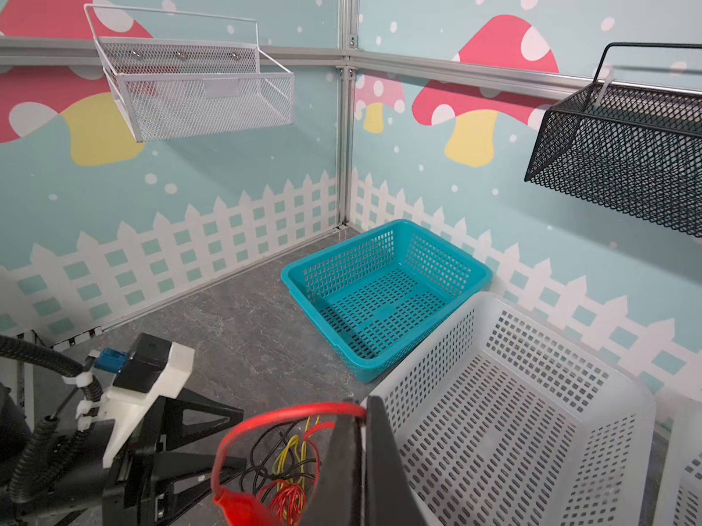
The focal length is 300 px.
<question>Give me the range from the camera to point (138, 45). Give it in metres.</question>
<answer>About 0.466 metres.</answer>
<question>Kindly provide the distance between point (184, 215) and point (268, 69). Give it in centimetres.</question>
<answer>I get 33.7 centimetres.</answer>
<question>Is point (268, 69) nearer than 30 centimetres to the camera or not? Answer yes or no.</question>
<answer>no</answer>
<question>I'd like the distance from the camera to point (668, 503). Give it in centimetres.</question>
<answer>Estimated at 29.5 centimetres.</answer>
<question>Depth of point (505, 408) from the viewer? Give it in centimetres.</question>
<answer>Close to 47.4 centimetres.</answer>
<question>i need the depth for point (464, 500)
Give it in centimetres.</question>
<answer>Approximately 38.1 centimetres.</answer>
